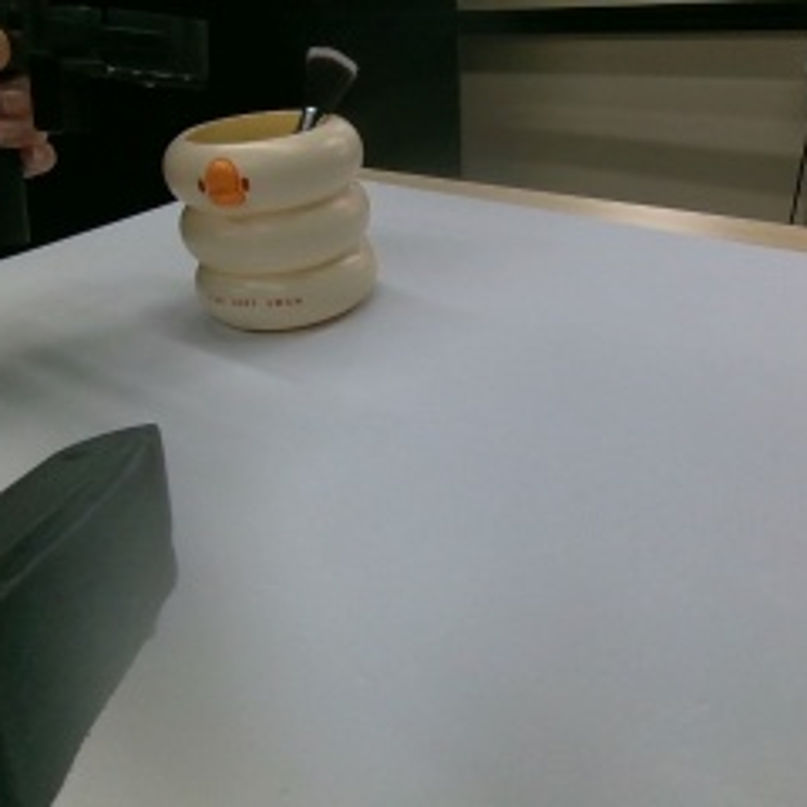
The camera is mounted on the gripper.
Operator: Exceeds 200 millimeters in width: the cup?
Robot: no
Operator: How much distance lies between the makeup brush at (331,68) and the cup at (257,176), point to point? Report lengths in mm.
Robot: Looks like 83 millimeters.
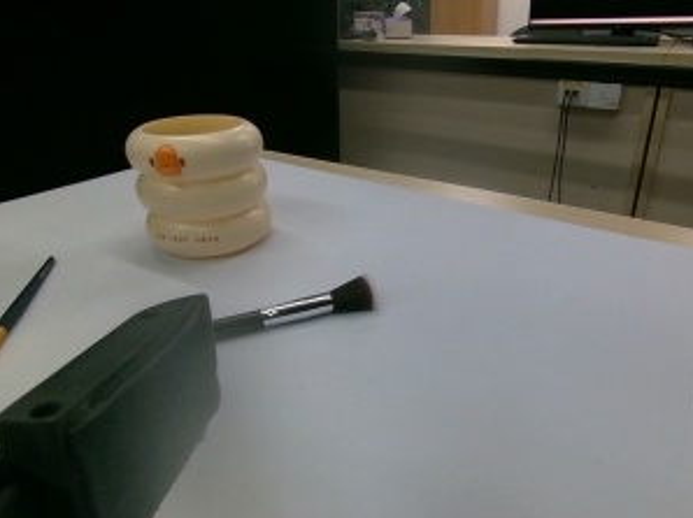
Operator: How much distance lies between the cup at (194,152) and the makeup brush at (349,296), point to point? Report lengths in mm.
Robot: Looks like 159 millimeters.
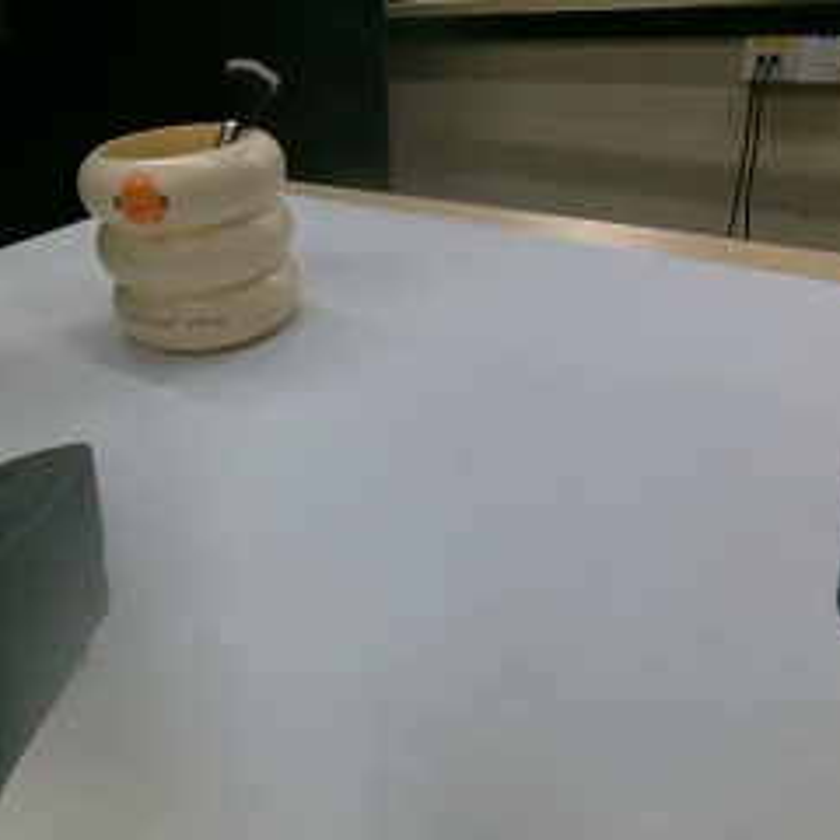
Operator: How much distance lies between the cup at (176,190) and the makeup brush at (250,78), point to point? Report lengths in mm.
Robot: Looks like 86 millimeters.
